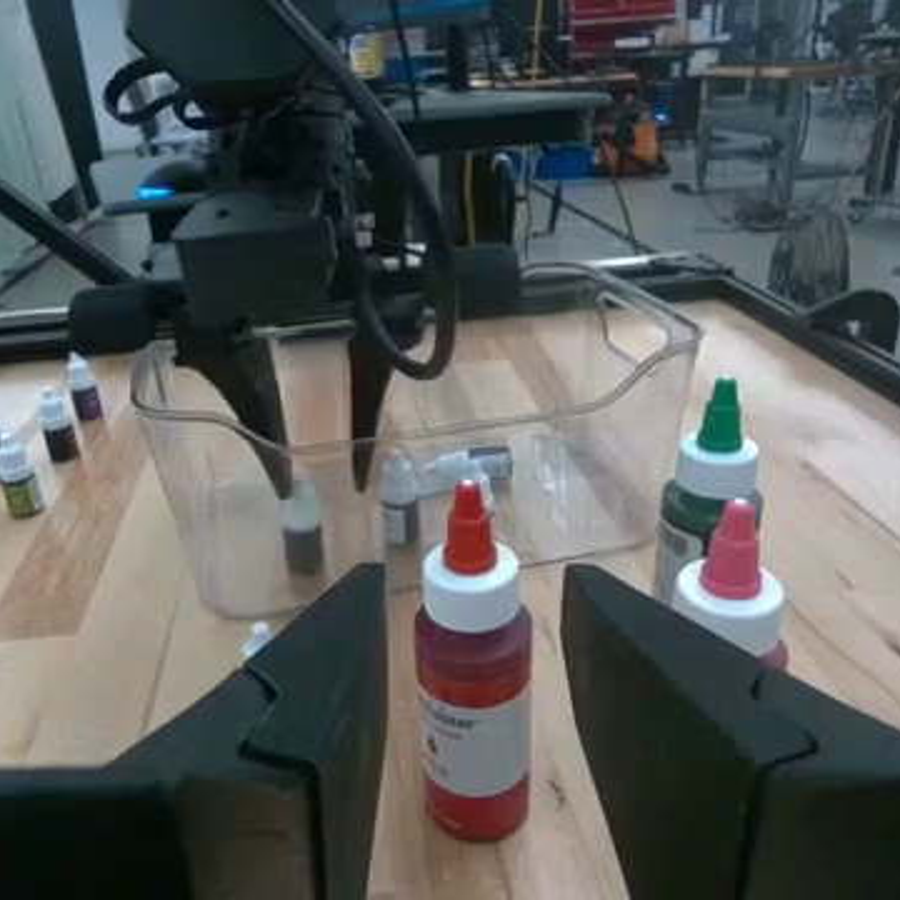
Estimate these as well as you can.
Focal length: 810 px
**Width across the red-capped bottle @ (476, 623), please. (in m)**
about 0.032 m

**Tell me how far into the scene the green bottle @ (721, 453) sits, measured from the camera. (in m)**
about 0.282 m

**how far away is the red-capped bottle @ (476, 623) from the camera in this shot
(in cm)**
about 22.0 cm

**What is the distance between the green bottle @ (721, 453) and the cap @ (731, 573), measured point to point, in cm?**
about 7.8 cm

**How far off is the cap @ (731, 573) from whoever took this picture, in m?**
about 0.215 m

